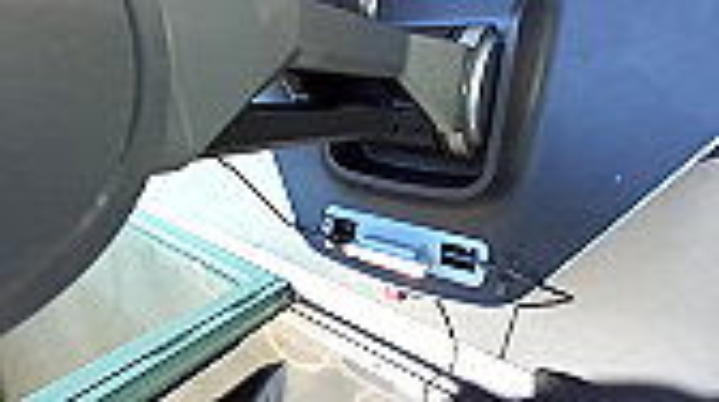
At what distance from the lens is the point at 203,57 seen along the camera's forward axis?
0.145 meters

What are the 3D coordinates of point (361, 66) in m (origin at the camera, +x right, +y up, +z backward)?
(0.002, 0.090, -0.256)

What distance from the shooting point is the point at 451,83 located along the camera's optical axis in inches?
13.46

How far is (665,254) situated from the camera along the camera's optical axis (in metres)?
0.594

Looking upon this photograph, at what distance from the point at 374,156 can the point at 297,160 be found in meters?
0.118

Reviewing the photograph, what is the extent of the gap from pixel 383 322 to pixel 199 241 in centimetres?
75.0

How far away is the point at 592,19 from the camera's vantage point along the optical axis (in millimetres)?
351

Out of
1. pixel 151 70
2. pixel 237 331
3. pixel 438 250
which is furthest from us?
pixel 237 331

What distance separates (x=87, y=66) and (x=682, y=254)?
2.448 ft

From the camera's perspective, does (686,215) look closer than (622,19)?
No

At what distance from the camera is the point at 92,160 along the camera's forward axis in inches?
4.24

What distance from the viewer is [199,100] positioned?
0.148 meters

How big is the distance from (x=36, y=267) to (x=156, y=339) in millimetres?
925

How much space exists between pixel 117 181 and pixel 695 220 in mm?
722

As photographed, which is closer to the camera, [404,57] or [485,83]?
[404,57]

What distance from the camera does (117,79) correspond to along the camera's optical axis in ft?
0.362

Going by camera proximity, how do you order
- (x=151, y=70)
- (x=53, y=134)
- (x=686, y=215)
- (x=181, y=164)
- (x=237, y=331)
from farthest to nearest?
(x=237, y=331) → (x=686, y=215) → (x=181, y=164) → (x=151, y=70) → (x=53, y=134)

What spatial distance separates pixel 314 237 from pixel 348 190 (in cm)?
10.4

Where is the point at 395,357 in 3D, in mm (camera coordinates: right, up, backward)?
(94, -393, -973)

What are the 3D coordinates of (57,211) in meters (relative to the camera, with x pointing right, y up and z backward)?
(-0.079, -0.003, -0.102)

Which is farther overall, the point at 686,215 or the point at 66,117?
the point at 686,215

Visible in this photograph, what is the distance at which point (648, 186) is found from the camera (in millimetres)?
348

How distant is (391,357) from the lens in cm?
98.0
